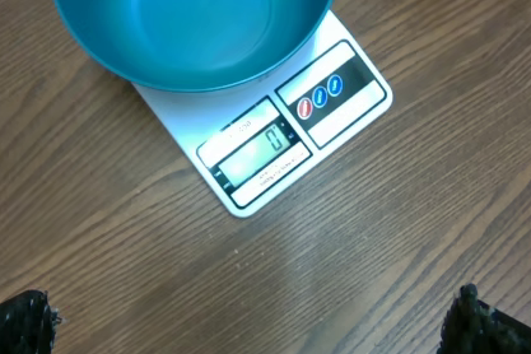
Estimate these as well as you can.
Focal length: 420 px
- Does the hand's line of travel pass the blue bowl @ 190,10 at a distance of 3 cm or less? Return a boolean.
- False
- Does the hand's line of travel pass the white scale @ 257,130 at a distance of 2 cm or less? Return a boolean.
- False
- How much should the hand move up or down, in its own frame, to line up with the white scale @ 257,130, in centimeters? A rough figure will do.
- It's 4 cm down.
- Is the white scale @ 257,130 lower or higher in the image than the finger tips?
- The white scale @ 257,130 is higher in the image.
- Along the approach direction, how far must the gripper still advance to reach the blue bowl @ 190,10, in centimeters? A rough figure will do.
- 25 cm forward.
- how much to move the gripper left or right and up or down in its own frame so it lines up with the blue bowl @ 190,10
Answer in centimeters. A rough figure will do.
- You'd move 5 cm left and 4 cm up.
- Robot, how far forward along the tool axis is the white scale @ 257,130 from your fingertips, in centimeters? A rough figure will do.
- 21 cm in the pointing direction.
